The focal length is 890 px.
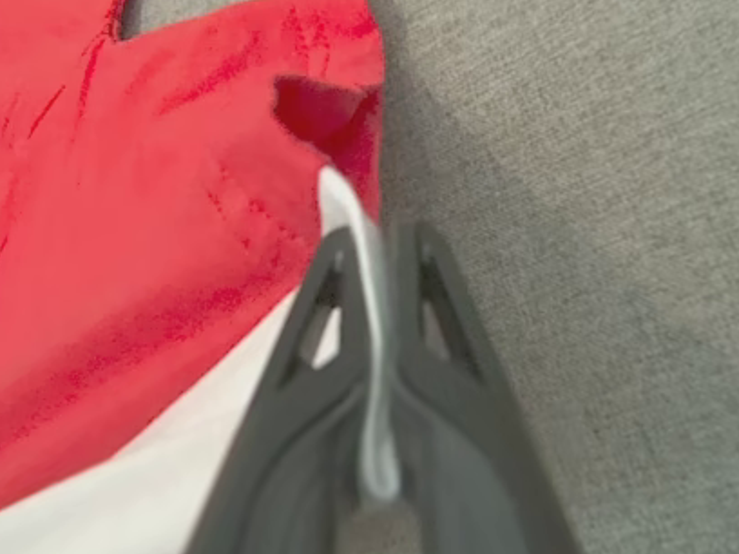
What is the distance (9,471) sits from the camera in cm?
23.1

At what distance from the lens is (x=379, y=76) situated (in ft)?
0.64

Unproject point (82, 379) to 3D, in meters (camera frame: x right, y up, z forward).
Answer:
(-0.071, -0.026, 0.224)

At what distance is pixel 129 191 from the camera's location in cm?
22.8

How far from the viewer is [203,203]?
0.671 feet

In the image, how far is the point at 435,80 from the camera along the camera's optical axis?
0.627 feet

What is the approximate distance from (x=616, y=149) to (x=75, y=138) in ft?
0.53

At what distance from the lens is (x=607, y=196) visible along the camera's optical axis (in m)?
0.16

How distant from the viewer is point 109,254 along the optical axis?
22.8 centimetres

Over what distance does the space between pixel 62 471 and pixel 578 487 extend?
0.416 ft

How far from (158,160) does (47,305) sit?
57mm

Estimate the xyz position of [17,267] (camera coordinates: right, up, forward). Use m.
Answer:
(-0.106, 0.003, 0.268)

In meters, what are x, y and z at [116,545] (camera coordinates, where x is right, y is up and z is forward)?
(-0.054, -0.057, 0.196)

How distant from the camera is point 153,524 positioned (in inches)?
7.43

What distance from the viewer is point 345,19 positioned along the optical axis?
7.97 inches
